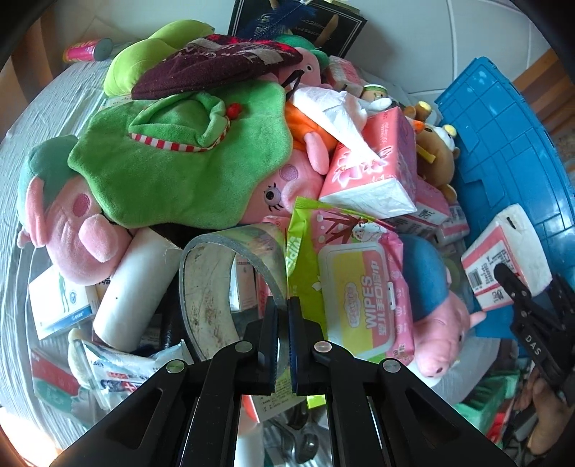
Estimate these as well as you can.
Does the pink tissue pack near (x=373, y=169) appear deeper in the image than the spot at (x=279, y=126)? No.
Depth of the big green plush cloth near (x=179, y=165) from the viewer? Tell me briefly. 15.4 centimetres, roughly.
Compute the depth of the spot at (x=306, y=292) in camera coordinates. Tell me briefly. Depth: 15.2 centimetres.
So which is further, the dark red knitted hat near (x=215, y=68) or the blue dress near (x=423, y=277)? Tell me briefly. The blue dress is further.
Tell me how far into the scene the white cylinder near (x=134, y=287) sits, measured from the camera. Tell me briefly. It's about 13.6 centimetres away.
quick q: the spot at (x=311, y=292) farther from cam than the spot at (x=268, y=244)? Yes.
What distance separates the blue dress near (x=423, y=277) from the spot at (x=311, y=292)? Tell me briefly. ~13.6 centimetres
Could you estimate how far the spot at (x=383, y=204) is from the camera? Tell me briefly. About 17.0 centimetres.
